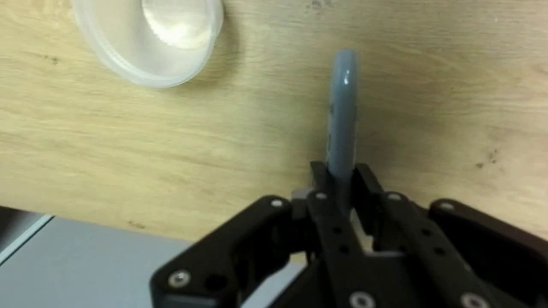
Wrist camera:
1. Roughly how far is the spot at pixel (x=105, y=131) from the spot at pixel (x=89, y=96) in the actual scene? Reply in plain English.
roughly 1.9 inches
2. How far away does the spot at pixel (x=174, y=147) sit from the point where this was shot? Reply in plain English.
Around 16.0 inches.
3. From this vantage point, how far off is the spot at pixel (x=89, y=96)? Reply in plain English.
It's about 15.1 inches away.
